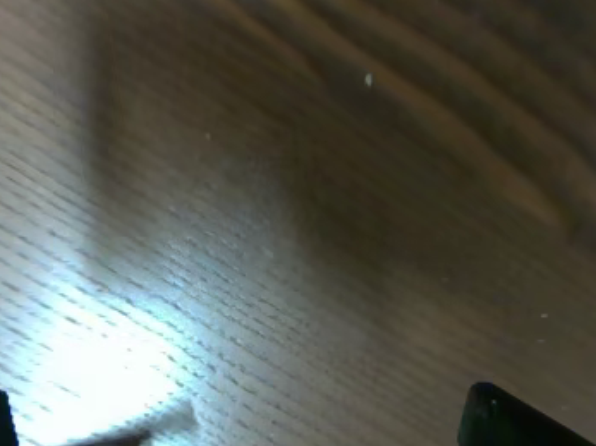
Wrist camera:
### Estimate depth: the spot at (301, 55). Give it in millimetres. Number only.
141

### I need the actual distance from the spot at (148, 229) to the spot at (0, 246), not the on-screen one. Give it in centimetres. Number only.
4

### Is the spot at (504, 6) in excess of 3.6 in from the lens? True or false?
true

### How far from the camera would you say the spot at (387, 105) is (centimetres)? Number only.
15

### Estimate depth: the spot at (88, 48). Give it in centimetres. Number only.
13

